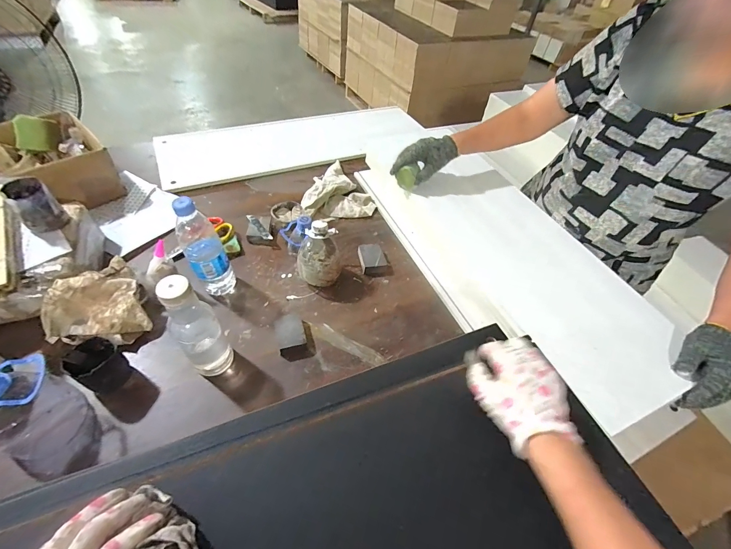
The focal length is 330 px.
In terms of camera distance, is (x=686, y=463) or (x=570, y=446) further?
(x=686, y=463)

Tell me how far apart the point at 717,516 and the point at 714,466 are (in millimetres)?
166

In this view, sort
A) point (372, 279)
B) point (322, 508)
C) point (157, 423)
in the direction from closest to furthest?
point (322, 508) → point (157, 423) → point (372, 279)

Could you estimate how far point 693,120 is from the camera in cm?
53.7

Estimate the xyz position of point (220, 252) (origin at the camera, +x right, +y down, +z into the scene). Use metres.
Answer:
(-0.262, -0.039, 0.593)

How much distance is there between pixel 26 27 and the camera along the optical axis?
90.6cm

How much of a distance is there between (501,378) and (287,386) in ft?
1.099

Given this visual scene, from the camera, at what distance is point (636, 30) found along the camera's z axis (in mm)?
560

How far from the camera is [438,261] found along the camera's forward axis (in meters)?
0.737

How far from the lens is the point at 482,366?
1.323 ft

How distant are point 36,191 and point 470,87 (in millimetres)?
2346

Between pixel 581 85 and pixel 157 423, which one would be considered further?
pixel 581 85

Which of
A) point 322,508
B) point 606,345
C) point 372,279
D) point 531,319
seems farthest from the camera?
point 372,279

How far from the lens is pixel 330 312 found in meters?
0.647

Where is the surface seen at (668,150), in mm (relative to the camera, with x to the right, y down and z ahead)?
(515, -211, 558)

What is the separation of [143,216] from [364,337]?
0.600 m

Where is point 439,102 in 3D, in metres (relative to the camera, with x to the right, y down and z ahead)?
(0.512, -1.195, 2.283)

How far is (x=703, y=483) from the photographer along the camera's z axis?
1.142 m

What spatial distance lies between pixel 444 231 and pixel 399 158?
198mm

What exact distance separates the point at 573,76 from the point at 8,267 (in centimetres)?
104.7

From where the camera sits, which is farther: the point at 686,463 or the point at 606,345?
the point at 686,463

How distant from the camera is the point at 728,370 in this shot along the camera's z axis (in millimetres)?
503

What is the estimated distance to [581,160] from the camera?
0.683 m
